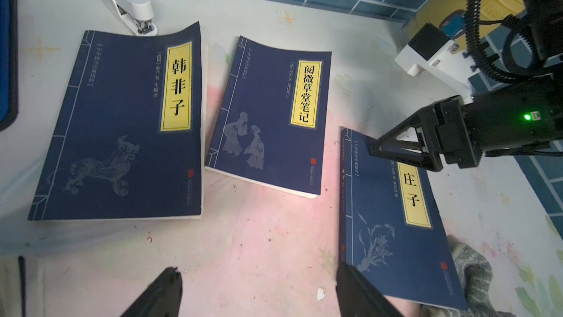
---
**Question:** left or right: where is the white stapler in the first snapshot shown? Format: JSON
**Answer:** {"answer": "left"}

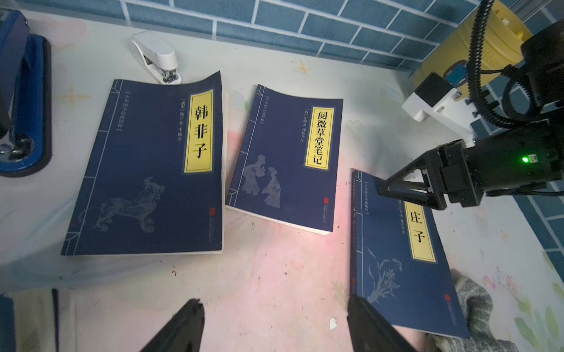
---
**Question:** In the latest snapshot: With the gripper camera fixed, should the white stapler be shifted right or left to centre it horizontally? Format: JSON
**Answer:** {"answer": "right"}

